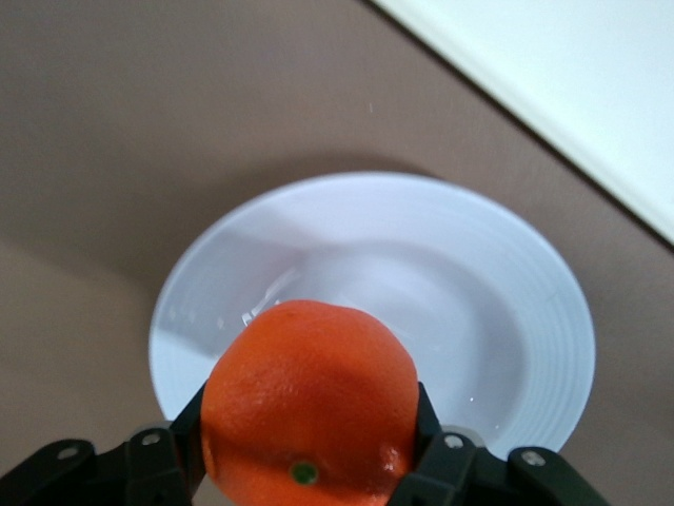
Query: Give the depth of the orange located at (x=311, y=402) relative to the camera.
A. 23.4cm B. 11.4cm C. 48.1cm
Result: B
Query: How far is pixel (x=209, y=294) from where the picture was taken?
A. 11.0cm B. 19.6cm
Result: B
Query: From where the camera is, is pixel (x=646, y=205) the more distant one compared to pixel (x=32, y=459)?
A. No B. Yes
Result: B
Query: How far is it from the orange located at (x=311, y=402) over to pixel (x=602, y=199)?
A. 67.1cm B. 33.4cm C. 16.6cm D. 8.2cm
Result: C
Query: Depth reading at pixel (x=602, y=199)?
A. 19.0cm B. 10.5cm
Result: A
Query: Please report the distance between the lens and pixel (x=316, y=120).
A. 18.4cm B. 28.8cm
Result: A
